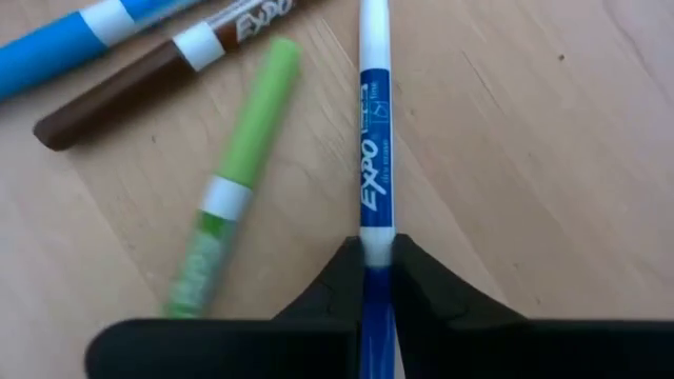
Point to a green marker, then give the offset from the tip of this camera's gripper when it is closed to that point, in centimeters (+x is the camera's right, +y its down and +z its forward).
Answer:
(237, 174), offset (-3.9, -2.3, -1.3)

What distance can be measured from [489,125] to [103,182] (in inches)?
4.64

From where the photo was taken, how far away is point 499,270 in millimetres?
108

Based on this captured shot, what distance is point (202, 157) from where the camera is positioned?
100 millimetres

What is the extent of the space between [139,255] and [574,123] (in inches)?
5.60

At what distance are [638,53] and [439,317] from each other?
123mm

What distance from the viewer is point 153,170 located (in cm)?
9.9

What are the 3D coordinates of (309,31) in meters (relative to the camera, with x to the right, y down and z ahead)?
(-0.009, -0.049, 0.105)

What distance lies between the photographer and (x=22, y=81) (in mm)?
94

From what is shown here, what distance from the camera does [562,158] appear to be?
4.40 inches

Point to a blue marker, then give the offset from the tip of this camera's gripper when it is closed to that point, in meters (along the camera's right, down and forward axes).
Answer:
(374, 158), offset (-0.001, -0.027, -0.014)

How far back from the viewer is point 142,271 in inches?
3.82

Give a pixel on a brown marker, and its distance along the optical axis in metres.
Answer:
(158,79), 0.097 metres

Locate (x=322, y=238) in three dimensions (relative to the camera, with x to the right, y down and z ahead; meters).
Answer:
(-0.005, 0.014, 0.103)

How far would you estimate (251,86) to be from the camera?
4.04 inches

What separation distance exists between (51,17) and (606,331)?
0.143m

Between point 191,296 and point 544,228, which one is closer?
point 191,296

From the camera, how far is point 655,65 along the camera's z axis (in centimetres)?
11.7

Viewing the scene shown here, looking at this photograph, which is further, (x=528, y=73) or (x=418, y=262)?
(x=528, y=73)

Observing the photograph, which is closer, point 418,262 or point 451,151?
point 418,262
